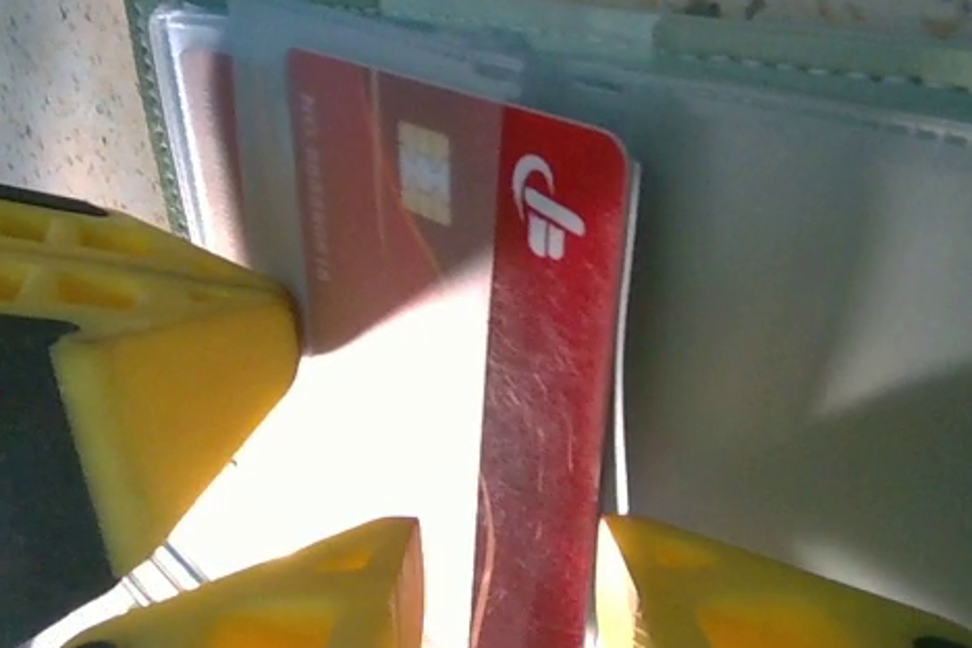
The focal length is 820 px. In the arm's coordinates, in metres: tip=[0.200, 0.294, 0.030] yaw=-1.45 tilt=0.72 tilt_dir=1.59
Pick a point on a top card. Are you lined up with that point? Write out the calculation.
Top card: at (545, 372)
Where the gripper would land if lowered vertically: (558, 515)
Gap right in the picture ~ -0.003 m
Gap up in the picture ~ 0.018 m
Picture right, in the arm's axes = (cos(yaw), sin(yaw)) = (cos(-1.45), sin(-1.45)) = (0.121, -0.993)
Picture up, in the arm's axes = (-sin(yaw), cos(yaw)) = (0.993, 0.121)
Move = gap right * picture right + gap up * picture up = -0.003 * (0.121, -0.993) + 0.018 * (0.993, 0.121) = (0.018, 0.005) m
Target = tip + move = (0.200, 0.294) + (0.018, 0.005) = (0.218, 0.299) m
Length of the move = sqrt(0.018**2 + 0.005**2) = 0.019 m
Lined up (within 0.02 m)? 0.019 < 0.02, so yes
